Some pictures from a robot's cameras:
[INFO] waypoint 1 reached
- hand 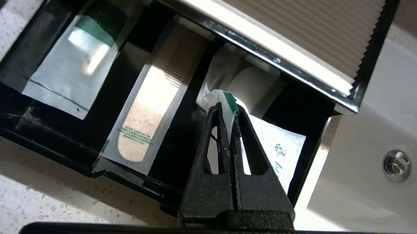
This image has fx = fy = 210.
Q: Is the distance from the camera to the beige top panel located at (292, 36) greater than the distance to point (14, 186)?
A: No
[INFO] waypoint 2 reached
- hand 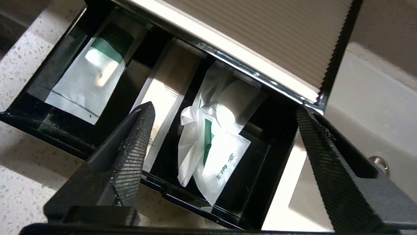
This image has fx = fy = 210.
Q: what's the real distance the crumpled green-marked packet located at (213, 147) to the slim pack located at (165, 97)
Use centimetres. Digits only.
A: 6.3
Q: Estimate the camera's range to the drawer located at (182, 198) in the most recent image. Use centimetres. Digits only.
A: 17.3
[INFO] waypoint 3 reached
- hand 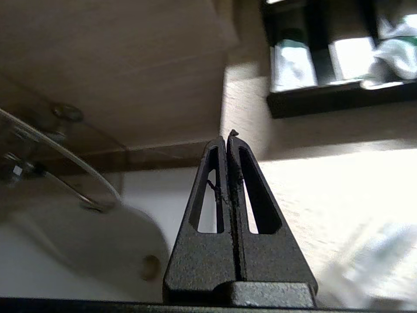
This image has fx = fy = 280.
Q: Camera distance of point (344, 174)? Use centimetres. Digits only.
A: 26.7
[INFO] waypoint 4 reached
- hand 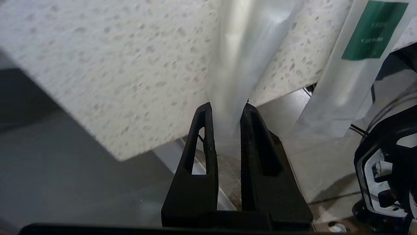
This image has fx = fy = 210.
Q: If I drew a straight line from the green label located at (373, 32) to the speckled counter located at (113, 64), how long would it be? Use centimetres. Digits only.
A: 14.8
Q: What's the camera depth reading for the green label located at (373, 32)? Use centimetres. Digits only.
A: 10.9
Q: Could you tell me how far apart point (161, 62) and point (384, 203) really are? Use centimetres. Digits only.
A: 27.8
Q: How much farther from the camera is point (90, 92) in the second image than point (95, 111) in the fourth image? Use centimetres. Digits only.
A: 2.9
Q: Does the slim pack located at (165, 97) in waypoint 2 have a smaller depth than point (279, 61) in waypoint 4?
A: No
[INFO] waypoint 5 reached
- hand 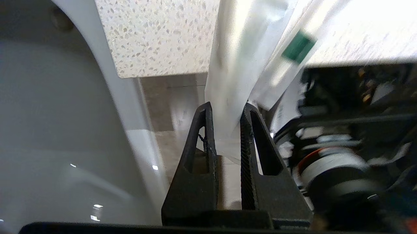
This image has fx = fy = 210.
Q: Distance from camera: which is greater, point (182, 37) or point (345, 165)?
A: point (345, 165)
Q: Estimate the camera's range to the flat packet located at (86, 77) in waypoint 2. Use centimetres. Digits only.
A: 18.0
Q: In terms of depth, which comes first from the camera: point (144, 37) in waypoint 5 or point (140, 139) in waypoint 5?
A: point (144, 37) in waypoint 5
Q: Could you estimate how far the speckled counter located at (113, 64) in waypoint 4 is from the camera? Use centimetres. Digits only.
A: 13.4
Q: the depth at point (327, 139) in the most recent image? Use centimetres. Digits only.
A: 30.3
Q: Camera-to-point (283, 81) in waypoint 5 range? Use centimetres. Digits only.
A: 23.4
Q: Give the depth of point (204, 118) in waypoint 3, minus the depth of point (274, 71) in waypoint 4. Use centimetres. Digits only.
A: 47.6
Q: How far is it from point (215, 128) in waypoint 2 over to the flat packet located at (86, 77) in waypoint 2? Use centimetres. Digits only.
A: 12.0
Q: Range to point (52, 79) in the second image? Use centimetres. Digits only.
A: 16.7
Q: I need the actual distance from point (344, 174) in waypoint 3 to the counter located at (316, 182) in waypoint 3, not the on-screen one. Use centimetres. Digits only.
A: 2.7
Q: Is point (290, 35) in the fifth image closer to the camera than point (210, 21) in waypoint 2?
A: No
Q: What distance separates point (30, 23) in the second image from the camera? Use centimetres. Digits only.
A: 20.7
